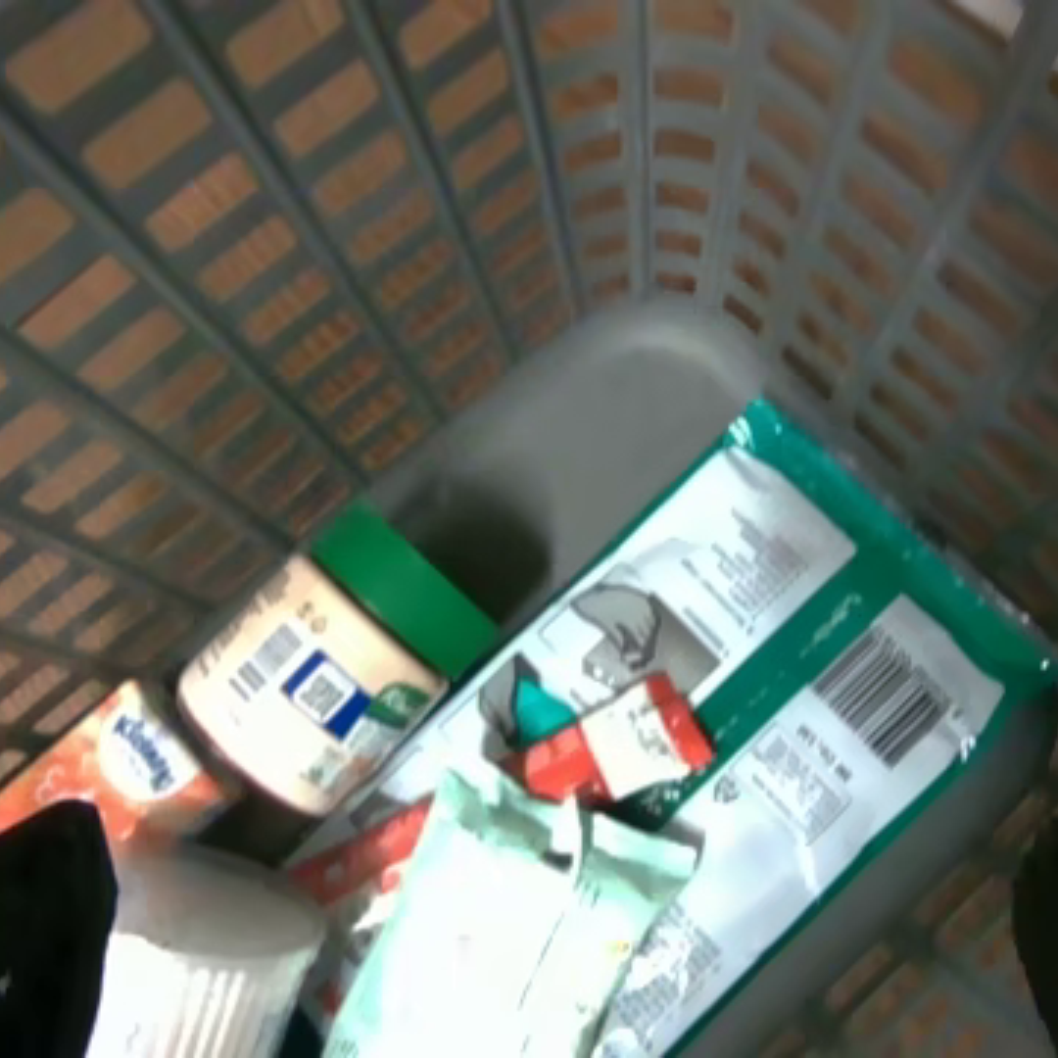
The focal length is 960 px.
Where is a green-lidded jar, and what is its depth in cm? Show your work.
Location: (312, 686)
Endpoints: (234, 765), (427, 563)
Span in the image = √((427 - 234)² + (765 - 563)²) = 279 px
Actual span ≈ 8.1 cm
Distance = focal length × actual span / span in the image = 960 × 8.1 / 279 = 27.9 cm
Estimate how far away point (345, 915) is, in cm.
31.1
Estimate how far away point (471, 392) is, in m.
0.351
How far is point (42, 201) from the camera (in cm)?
18.9
